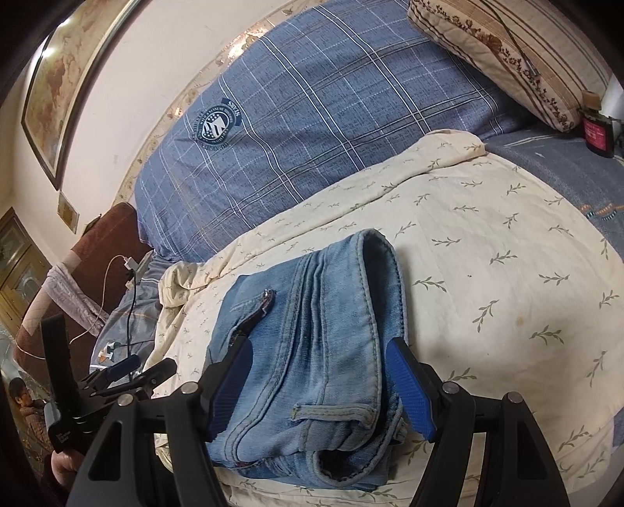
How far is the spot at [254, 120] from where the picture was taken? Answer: Approx. 17.4 inches
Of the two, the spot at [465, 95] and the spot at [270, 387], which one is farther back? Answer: The spot at [465, 95]
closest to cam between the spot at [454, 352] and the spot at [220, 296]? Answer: The spot at [454, 352]
